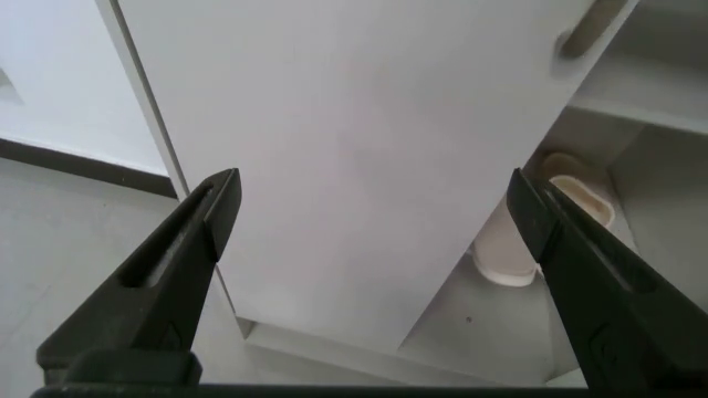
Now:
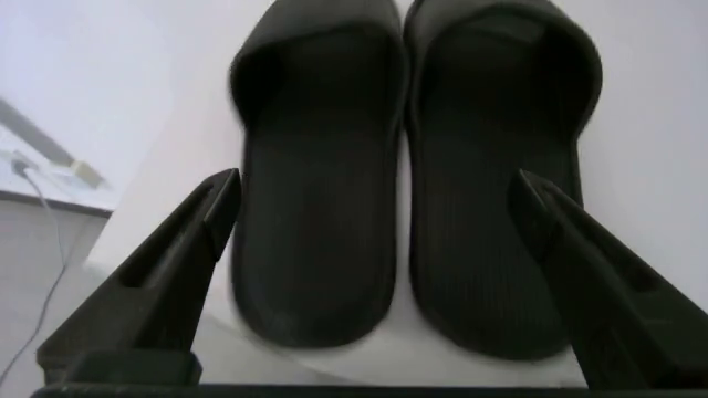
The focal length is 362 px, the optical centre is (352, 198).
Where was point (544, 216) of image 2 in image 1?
on the gripper
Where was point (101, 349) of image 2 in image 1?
on the gripper
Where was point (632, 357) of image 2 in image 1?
on the gripper
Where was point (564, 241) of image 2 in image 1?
on the gripper
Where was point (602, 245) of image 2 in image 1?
on the gripper
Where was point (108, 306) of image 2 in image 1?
on the gripper
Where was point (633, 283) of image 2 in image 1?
on the gripper
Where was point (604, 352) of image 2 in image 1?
on the gripper
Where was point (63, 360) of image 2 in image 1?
on the gripper
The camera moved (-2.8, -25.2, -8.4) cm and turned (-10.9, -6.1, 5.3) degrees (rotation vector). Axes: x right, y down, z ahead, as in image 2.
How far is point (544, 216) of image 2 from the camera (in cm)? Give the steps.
Same point in image 1: it moves with the camera, so can't triangulate
Estimated depth ≈ 10.1 cm
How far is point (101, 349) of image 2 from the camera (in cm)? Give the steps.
Same point in image 1: it moves with the camera, so can't triangulate
Estimated depth ≈ 6.0 cm
